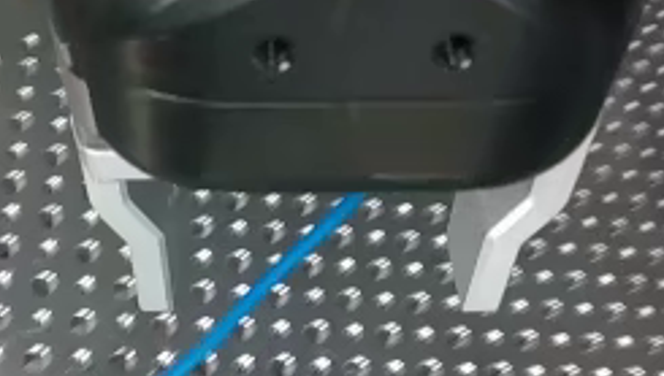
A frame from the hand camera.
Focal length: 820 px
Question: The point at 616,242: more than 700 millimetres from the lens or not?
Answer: No.

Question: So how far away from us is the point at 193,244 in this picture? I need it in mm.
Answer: 306

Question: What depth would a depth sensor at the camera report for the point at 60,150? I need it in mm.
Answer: 311

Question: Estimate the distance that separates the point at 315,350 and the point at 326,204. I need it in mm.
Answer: 66

